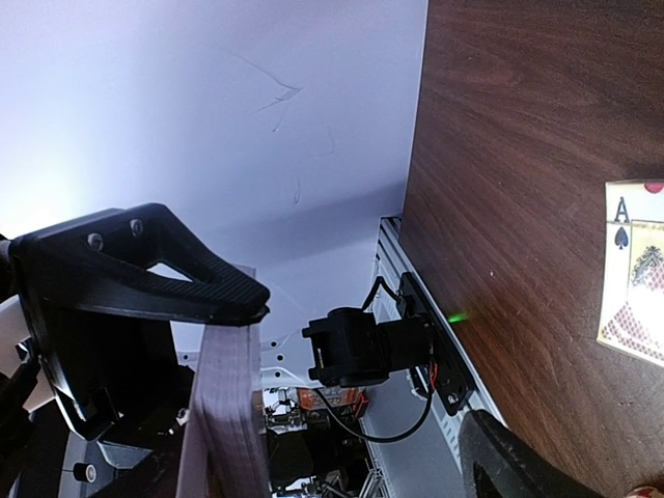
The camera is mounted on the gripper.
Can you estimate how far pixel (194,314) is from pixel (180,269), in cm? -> 3.7
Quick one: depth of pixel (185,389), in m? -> 0.156
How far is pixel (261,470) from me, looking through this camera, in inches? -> 2.8
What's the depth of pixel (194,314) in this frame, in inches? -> 3.7
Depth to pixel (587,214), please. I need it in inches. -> 7.3
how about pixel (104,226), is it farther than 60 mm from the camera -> yes
